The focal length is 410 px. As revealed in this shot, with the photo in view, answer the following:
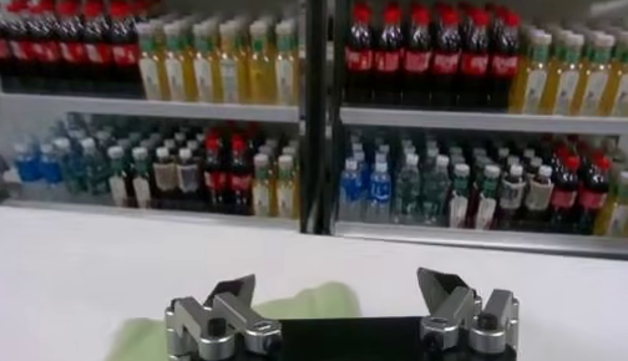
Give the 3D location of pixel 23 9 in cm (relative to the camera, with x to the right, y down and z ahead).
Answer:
(-78.3, -46.1, 114.8)

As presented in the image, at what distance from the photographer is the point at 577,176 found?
1.08 m

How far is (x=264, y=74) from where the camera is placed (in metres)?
1.09

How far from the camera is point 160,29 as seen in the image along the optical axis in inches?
43.35

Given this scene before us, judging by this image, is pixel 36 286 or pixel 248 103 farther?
pixel 248 103

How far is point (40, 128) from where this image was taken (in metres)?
1.42

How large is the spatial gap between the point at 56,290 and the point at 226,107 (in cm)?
81.7

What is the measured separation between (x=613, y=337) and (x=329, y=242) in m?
0.23

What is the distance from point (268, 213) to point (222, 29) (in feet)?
1.69

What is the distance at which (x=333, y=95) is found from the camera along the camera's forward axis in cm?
100.5

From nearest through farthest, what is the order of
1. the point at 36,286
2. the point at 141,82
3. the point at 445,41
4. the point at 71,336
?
the point at 71,336 → the point at 36,286 → the point at 445,41 → the point at 141,82

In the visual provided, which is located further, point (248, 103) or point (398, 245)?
point (248, 103)

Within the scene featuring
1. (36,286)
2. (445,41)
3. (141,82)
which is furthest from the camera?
(141,82)

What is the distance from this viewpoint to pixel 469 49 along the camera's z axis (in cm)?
100.2

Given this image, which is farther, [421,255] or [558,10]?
[558,10]

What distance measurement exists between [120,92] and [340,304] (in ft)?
3.49

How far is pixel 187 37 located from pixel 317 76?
38.8 cm

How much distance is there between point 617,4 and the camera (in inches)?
47.47

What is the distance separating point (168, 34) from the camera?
3.553 feet

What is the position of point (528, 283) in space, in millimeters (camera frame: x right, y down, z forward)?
(178, 85, 332)

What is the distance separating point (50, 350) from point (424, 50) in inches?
38.11

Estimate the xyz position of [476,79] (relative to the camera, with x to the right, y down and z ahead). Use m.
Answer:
(0.407, -0.253, 1.024)

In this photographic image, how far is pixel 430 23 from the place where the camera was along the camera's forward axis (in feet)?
3.40
